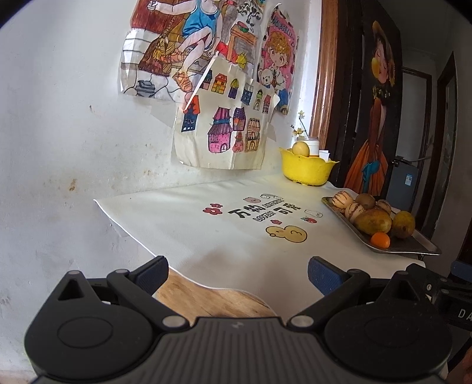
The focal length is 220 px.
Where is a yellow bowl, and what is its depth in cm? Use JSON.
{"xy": [309, 171], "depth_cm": 67.0}
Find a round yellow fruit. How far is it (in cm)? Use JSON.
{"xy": [300, 148], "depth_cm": 64.4}
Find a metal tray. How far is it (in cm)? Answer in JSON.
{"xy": [416, 244], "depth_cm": 32.3}
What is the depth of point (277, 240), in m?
0.29
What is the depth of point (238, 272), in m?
0.21
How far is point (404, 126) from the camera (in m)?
1.86
